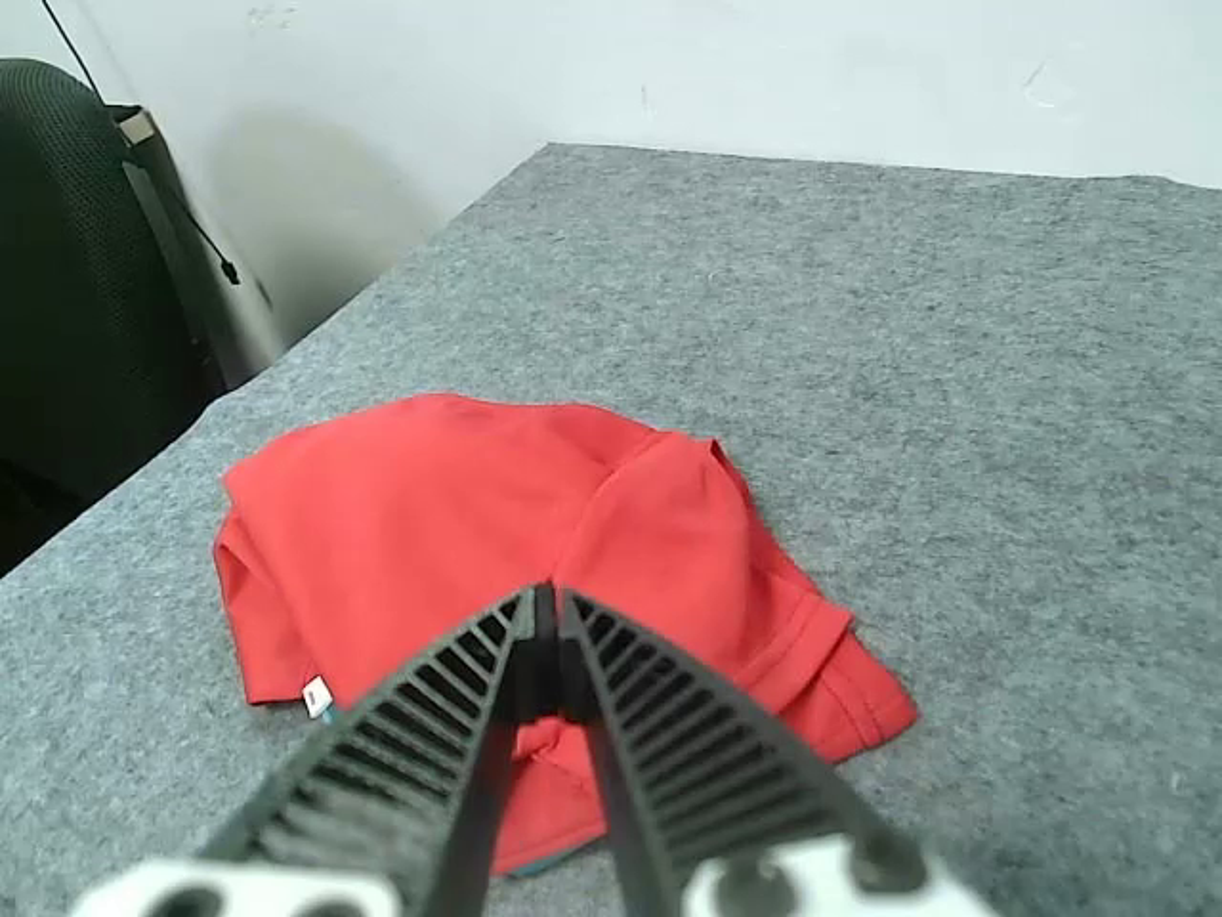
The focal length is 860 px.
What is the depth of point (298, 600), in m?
0.295
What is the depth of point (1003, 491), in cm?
31.1
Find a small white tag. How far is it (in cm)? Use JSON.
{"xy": [316, 696], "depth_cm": 28.7}
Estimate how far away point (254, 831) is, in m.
0.078
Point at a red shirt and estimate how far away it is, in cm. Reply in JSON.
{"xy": [388, 520], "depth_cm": 29.3}
